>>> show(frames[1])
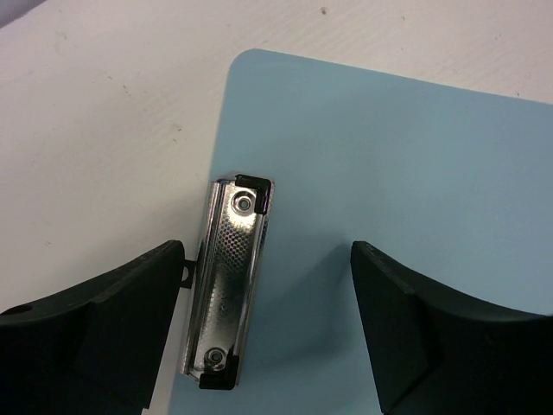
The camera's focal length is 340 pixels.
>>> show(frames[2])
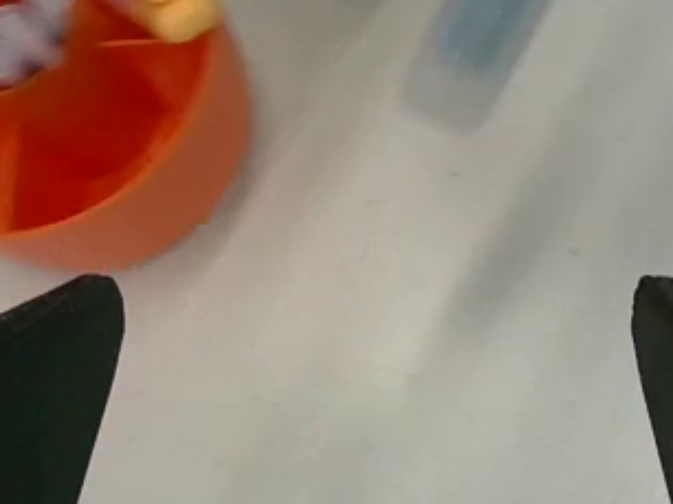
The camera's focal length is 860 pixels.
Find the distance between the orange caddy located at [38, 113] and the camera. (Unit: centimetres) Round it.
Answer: Approximately 32 cm
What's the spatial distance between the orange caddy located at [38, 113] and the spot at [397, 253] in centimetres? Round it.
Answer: Approximately 16 cm
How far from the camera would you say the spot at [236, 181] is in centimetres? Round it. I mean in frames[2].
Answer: Approximately 41 cm
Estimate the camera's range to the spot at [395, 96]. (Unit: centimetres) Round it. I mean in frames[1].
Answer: Approximately 15 cm
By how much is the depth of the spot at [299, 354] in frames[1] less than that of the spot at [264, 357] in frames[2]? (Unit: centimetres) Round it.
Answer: 23 cm
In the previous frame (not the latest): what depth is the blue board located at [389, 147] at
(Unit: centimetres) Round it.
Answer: Approximately 15 cm
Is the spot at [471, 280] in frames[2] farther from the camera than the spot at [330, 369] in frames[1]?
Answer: Yep
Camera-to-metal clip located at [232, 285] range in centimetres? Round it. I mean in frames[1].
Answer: Approximately 15 cm
